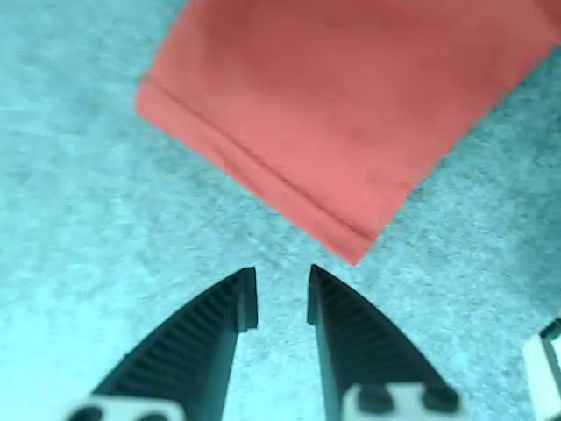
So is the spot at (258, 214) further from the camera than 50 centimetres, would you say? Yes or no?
No
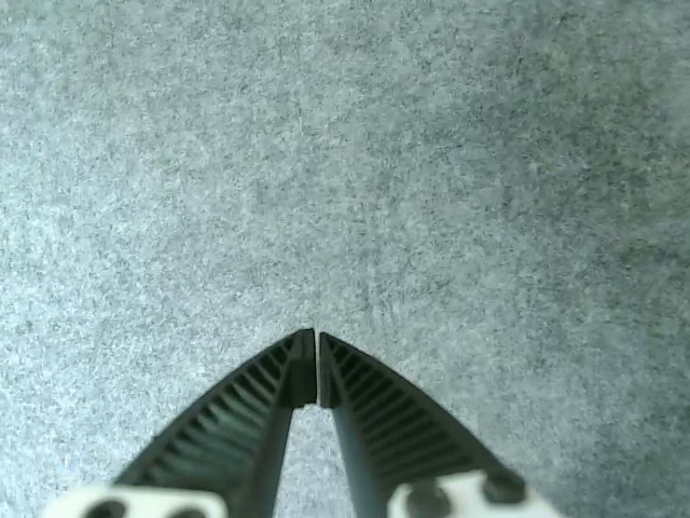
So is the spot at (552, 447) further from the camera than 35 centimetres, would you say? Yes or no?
No
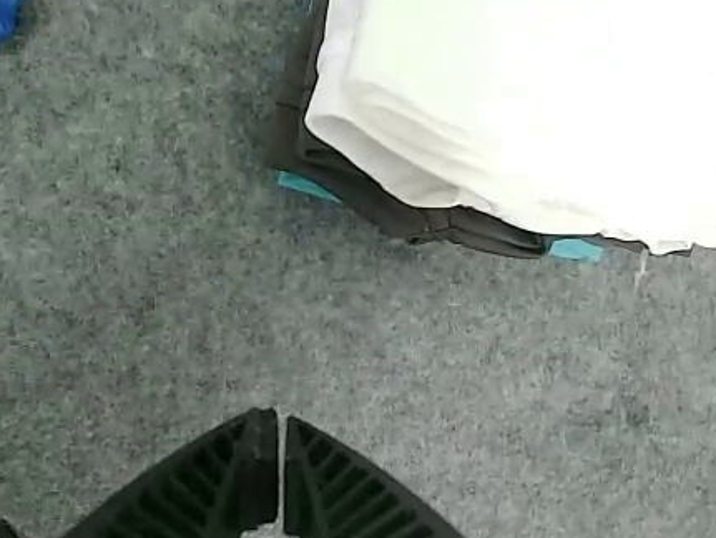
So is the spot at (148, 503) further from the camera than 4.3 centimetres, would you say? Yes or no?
Yes
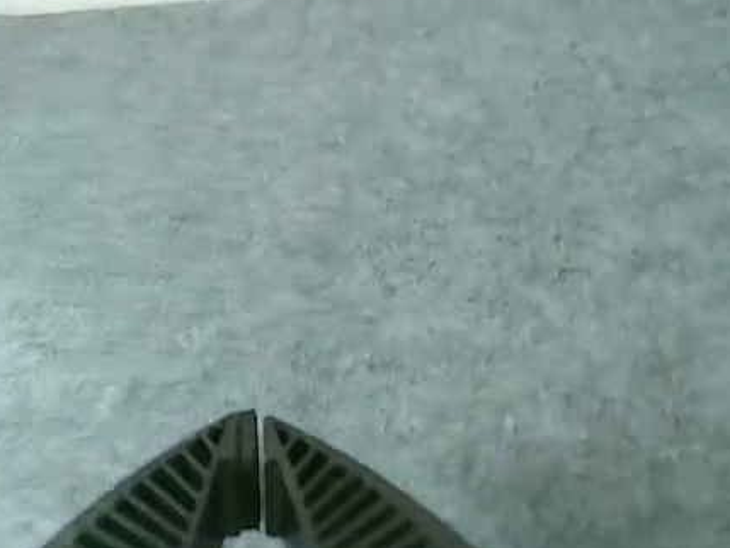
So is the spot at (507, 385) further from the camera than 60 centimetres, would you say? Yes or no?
No
